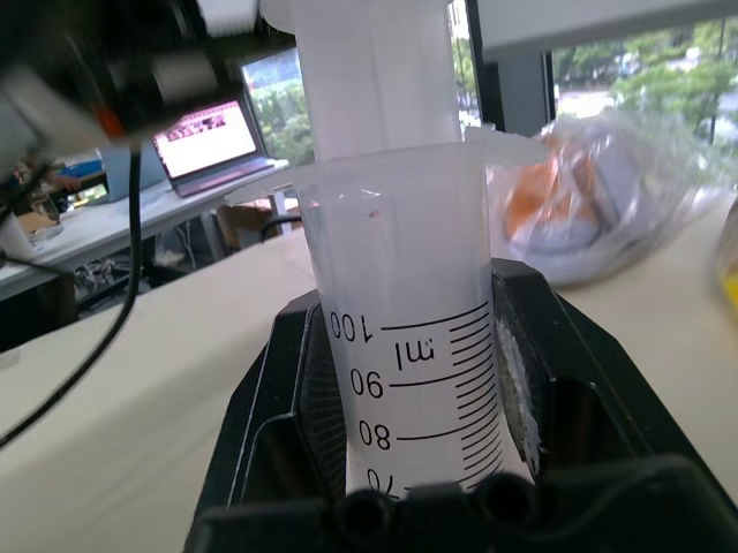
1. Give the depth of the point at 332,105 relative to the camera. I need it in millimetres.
Estimated at 75 millimetres.
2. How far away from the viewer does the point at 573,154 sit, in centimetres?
Approximately 34.9 centimetres.
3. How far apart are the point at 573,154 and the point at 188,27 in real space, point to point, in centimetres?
It comes to 31.2 centimetres.
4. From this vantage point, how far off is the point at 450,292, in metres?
The camera is 0.076 metres from the point at 450,292.
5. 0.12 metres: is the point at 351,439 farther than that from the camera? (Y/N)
N
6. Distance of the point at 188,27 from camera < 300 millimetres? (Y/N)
Y
